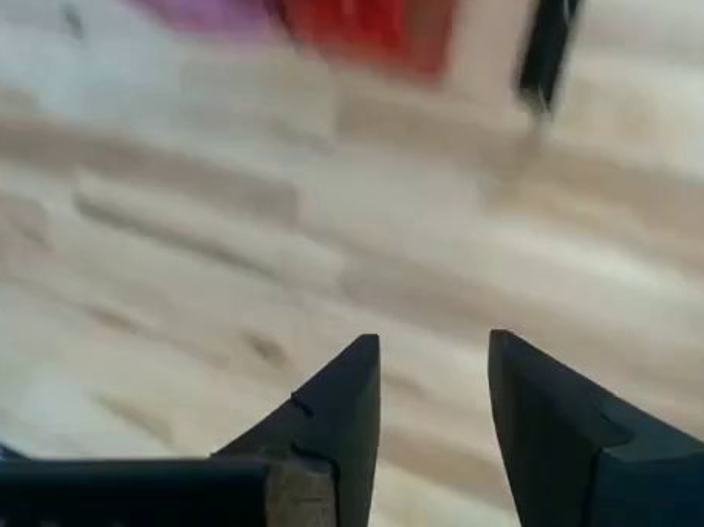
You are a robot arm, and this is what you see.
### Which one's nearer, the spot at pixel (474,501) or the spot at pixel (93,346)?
spot at pixel (474,501)

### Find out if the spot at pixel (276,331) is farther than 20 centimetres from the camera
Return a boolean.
true

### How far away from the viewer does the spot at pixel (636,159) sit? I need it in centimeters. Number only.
31.5

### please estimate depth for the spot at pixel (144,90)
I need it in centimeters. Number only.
44.3

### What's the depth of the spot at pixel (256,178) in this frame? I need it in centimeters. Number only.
42.2

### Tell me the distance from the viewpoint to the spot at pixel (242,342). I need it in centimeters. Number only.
46.6

